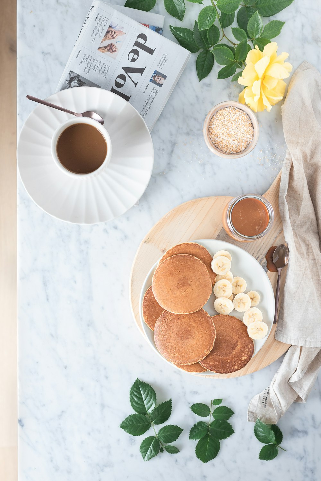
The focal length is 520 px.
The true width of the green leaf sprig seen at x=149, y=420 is 3.2in.
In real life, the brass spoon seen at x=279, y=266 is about 5.0in long.
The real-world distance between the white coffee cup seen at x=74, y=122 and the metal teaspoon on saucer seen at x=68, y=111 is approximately 0.9in.
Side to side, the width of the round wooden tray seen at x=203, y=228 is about 11.4in.
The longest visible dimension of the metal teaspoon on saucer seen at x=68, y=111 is 4.6in.
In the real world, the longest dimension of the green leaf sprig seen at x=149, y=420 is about 5.0in.
